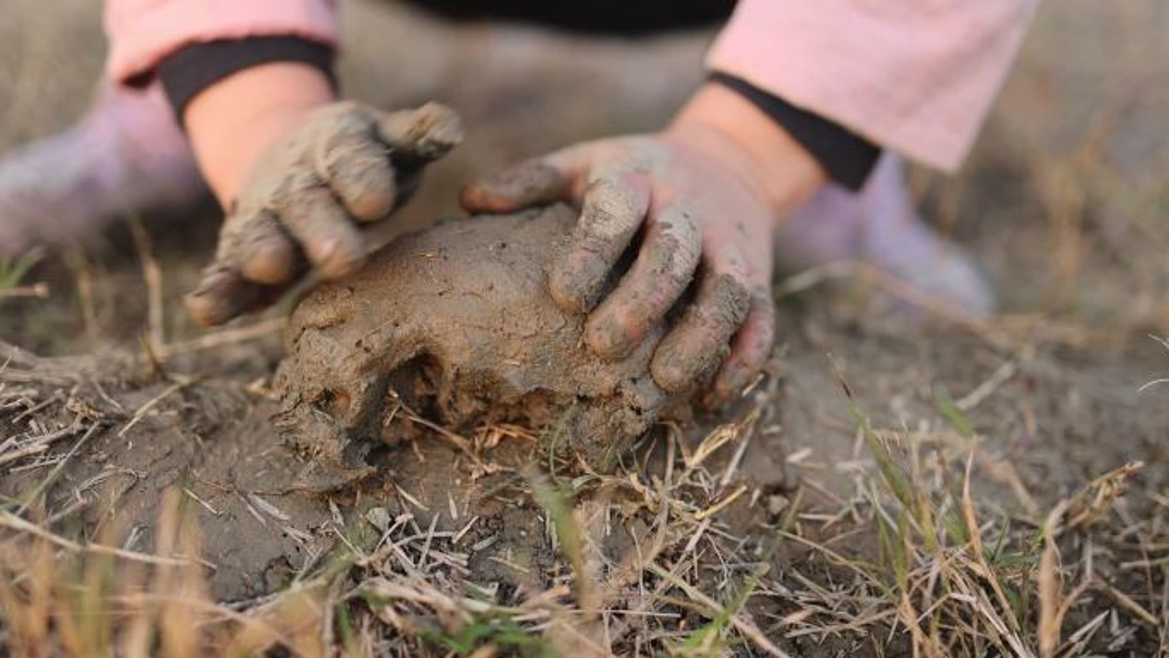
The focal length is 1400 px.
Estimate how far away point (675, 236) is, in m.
0.470
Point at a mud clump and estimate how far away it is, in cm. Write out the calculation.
Location: (457, 349)
Endpoints: (286, 349), (652, 349)
Apparent span = 652 - 286 = 366 px
Actual span ≈ 12.0 cm
Distance from the camera = focal length · actual span / apparent span = 1400 · 12.0 / 366 = 45.9 cm
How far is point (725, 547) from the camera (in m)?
0.469
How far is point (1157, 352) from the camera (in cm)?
63.2
